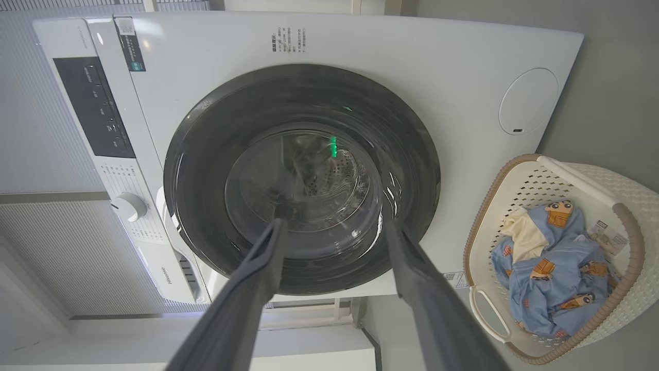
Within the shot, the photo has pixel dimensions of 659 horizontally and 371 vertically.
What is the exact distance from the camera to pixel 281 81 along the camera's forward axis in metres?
0.31

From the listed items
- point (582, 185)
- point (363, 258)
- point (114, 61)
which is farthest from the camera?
point (363, 258)

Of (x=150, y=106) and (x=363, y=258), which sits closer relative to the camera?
(x=150, y=106)

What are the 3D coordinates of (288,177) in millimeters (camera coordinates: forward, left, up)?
(466, 74, 16)

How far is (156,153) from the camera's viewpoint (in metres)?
0.39

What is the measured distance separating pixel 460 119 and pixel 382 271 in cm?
33.3

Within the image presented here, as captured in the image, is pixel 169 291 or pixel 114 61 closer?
pixel 114 61

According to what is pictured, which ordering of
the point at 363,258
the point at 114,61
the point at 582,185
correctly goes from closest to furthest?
1. the point at 582,185
2. the point at 114,61
3. the point at 363,258

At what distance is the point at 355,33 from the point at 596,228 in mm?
442

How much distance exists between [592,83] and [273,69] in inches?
18.53

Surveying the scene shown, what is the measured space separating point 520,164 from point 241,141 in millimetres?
408

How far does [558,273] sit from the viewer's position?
0.34 meters

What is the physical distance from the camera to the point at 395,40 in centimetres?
32.7

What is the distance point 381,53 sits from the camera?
0.34 metres

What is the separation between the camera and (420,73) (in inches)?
13.90

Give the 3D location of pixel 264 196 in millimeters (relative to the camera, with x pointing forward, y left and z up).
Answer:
(478, 120, -19)

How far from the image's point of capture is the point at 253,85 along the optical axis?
12.01 inches

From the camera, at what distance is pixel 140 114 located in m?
0.36

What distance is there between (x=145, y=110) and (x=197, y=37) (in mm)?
133

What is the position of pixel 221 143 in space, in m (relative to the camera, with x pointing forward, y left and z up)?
(0.361, 0.153, 0.062)

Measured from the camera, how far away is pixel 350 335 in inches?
62.20

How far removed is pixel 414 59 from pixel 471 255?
0.37 m

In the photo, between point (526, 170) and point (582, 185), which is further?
point (526, 170)
